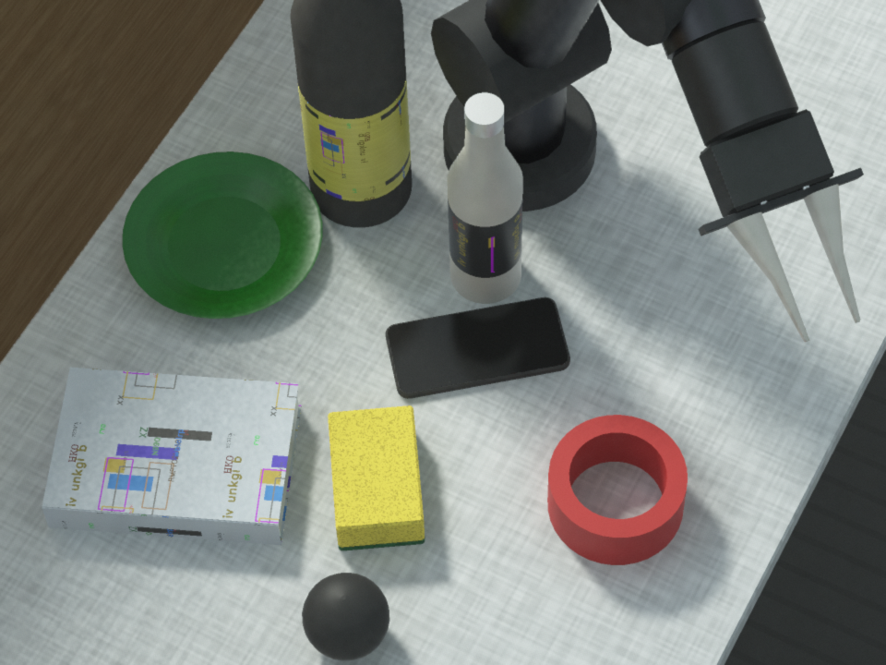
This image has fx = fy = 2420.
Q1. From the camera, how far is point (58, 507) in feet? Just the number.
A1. 6.2

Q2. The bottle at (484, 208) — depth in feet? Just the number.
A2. 6.2

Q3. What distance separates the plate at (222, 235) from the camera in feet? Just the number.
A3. 6.7

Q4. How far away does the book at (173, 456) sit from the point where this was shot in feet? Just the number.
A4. 6.3

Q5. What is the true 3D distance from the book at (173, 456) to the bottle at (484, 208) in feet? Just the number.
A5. 1.0

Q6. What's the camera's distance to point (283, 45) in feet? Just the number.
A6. 7.1

